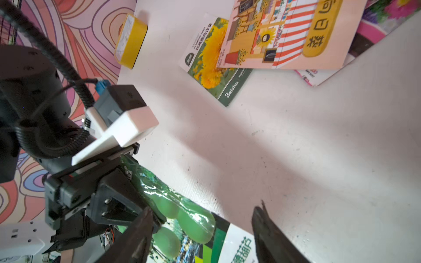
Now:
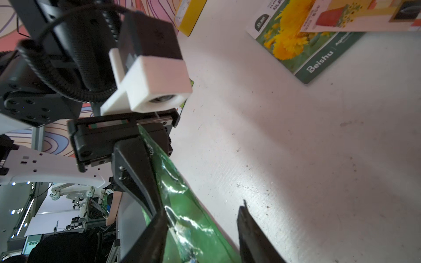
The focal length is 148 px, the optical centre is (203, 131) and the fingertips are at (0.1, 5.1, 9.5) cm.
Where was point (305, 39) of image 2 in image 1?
[220, 72]
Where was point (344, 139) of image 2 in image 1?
[255, 144]
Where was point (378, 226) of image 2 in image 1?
[284, 203]
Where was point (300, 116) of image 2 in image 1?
[227, 131]
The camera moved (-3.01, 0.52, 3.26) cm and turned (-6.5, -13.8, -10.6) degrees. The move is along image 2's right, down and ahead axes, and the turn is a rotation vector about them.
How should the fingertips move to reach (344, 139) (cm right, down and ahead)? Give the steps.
Match in image 1: (255, 144)
Lens distortion: small
Without the rotation = (255, 144) rotated by (6.5, 13.8, 10.6) degrees = (297, 142)
Disparity in x = 297 - 344 = -47 px
Pixels from centre = 297 - 203 = 94 px
Depth = (focal length * move right - pixels from centre * move ahead) / disparity = (148 * (-3.01) - 94 * 3.26) / (-47) = (-445.48 - 306.44) / (-47) = -751.92 / (-47) = 16.0 cm
Right of the camera = (x - centre x) * depth / focal length = (344 - 203) * 16.0 / 148 = 15.2 cm
Down from the camera = (y - centre y) * depth / focal length = (139 - 131) * 16.0 / 148 = 0.9 cm
Offset = (right, down, depth) - fingertips = (15.2, 0.9, 16.0) - (0.1, 5.1, 9.5) = (15.1, -4.2, 6.5) cm
Between the fingers? no
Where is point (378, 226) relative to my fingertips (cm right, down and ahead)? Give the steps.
Match in image 1: (284, 203)
Lens distortion: small
Without the rotation = (284, 203) rotated by (6.5, 13.8, 10.6) degrees = (315, 211)
Disparity in x = 315 - 378 = -63 px
Pixels from centre = 315 - 203 = 112 px
Depth = (focal length * move right - pixels from centre * move ahead) / disparity = (148 * (-3.01) - 112 * 3.26) / (-63) = (-445.48 - 365.12) / (-63) = -810.6 / (-63) = 12.9 cm
Right of the camera: about 15.4 cm
Down from the camera: about 7.7 cm
Offset = (right, down, depth) - fingertips = (15.4, 7.7, 12.9) - (0.1, 5.1, 9.5) = (15.3, 2.6, 3.4) cm
Between the fingers? no
